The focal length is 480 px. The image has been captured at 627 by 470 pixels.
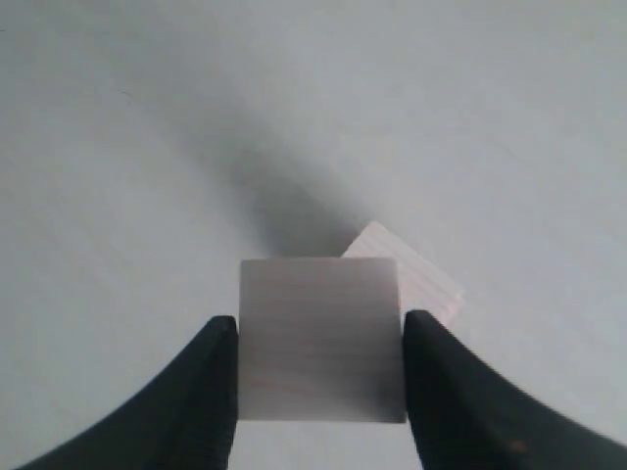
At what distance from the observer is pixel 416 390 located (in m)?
0.107

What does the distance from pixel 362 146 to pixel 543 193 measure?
153mm

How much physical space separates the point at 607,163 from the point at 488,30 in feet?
0.499

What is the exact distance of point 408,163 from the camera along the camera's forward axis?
416 millimetres

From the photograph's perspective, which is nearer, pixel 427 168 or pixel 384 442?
pixel 384 442

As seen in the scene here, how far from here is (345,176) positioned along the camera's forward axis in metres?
0.421

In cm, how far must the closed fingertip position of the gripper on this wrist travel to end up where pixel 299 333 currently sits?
0.7

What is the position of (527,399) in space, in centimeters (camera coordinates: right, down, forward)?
(3.5, 3.0, 7.9)

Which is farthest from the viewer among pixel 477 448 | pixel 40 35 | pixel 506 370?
pixel 40 35

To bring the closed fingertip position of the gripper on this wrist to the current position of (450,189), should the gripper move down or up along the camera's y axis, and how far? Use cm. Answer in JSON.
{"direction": "up", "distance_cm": 5.6}

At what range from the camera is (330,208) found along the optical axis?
41.6 centimetres

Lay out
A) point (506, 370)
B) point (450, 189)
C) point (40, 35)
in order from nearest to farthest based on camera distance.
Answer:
point (506, 370)
point (450, 189)
point (40, 35)

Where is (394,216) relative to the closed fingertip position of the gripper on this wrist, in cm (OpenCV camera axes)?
(6.8, -3.3, 28.8)

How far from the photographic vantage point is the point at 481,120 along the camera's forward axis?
1.366 feet

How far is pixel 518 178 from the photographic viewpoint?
0.402 metres

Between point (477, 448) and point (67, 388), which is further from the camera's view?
point (67, 388)

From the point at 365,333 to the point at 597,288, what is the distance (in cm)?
33.3

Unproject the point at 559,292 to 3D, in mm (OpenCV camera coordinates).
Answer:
(193, 60, 379)

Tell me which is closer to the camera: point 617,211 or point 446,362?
point 446,362

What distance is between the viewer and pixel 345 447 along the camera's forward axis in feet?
1.233

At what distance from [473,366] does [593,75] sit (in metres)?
0.411

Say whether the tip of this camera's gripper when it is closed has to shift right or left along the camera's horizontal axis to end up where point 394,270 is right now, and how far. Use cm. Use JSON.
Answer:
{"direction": "right", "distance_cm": 1.9}

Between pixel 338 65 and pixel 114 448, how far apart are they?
417 mm

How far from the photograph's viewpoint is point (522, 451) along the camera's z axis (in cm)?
6.3

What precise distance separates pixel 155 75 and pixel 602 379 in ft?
1.507

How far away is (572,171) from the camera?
0.398 m

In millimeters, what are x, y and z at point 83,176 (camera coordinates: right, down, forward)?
(-212, -36, 453)
